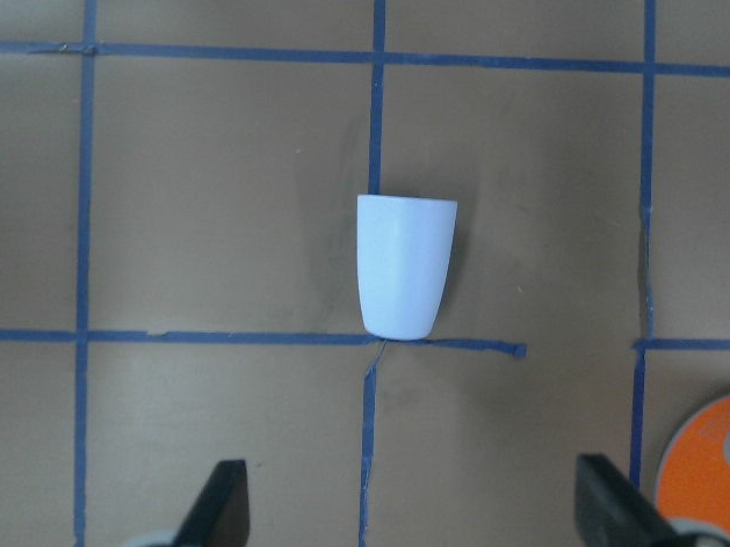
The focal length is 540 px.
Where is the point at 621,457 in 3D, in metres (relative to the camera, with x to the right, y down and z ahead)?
(0.229, 0.165, 0.479)

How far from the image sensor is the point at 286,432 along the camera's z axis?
1.538ft

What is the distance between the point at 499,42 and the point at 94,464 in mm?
505

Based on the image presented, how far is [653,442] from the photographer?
479mm

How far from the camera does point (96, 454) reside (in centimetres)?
46.3

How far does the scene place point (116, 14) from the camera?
17.81 inches

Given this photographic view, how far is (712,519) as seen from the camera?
46.2cm

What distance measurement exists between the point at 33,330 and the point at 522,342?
0.42 meters

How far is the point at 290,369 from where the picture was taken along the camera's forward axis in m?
0.47

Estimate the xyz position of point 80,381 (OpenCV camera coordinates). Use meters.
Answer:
(-0.243, 0.093, 0.460)

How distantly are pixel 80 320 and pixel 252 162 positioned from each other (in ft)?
0.65

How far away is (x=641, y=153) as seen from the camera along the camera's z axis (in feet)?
1.55

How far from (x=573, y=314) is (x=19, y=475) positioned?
0.50 metres

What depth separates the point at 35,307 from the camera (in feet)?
1.50

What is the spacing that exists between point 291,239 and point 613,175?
0.940 feet

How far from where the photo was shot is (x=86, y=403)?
0.46 m

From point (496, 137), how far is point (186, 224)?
277 millimetres

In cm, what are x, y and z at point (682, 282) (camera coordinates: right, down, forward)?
(28.3, 0.8, 47.7)
